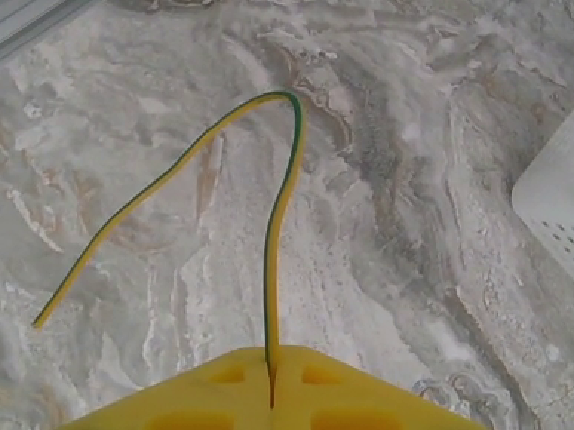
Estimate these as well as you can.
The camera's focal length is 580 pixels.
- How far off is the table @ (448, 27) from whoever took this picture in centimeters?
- 40.2 cm
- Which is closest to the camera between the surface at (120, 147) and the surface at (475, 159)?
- the surface at (120, 147)
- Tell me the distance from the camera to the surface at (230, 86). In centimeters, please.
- 34.3 cm
